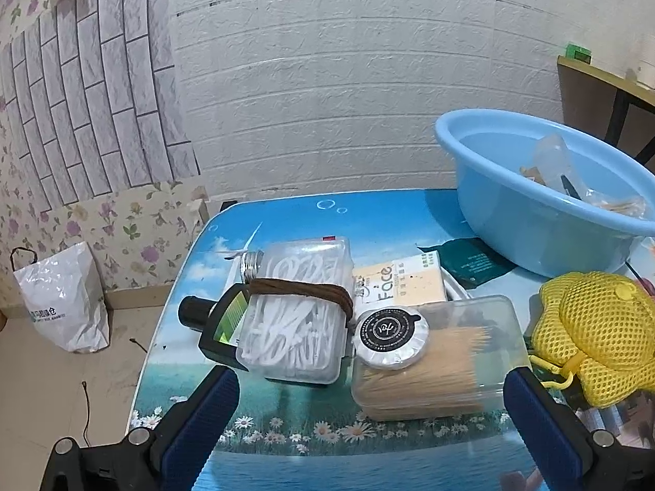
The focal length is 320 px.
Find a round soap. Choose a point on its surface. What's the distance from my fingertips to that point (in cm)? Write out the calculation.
Where the fingertips would meet: at (369, 359), depth ≈ 13.1 cm
Round soap: at (392, 336), depth ≈ 15.6 cm
Ahead = object depth − fingertip depth = 15.6 − 13.1 = 2.5 cm
Right of the fingertips ≈ 1.2 cm
Down from the fingertips ≈ -0.5 cm
Straight-line distance = √(ahead² + right² + down²) = √(2.5² + 1.2² + (-0.5)²) = 2.8 cm
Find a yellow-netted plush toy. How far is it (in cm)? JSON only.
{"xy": [601, 329], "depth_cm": 14.8}
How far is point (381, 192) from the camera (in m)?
0.354
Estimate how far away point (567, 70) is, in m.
0.563
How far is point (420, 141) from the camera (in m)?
0.695
